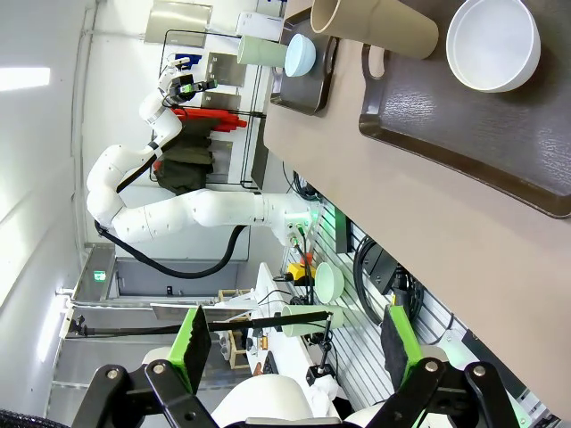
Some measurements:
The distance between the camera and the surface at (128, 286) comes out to 3.89 m.
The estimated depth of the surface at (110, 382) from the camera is 0.11 m.
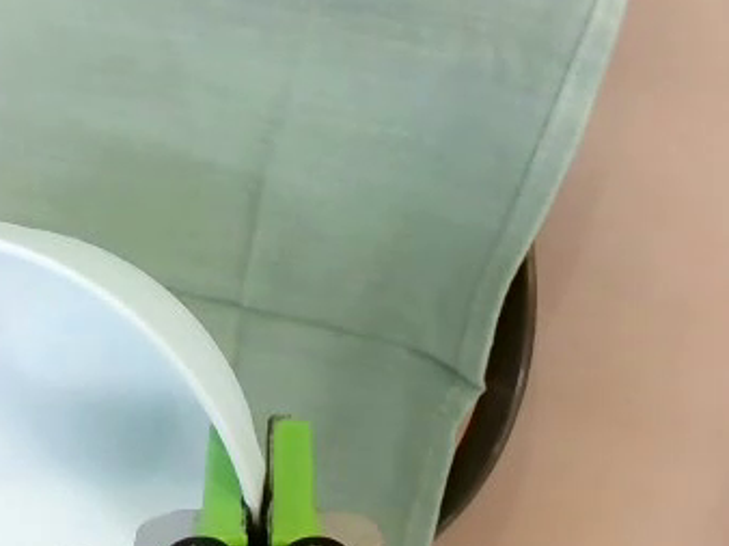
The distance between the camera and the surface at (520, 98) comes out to 0.23 m.
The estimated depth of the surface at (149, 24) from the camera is 0.24 m.
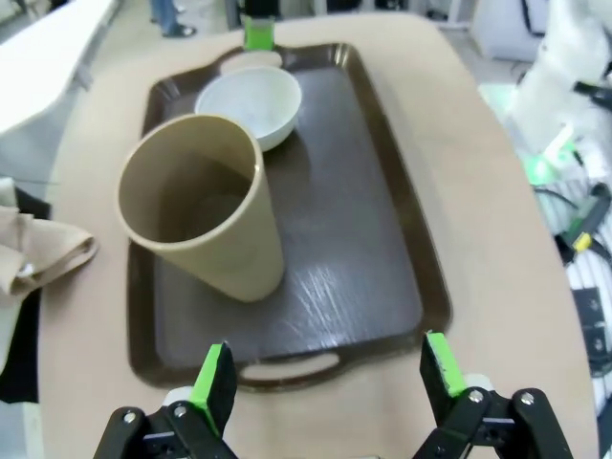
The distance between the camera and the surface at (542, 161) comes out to 0.52 m.
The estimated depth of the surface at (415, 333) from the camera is 0.30 m.
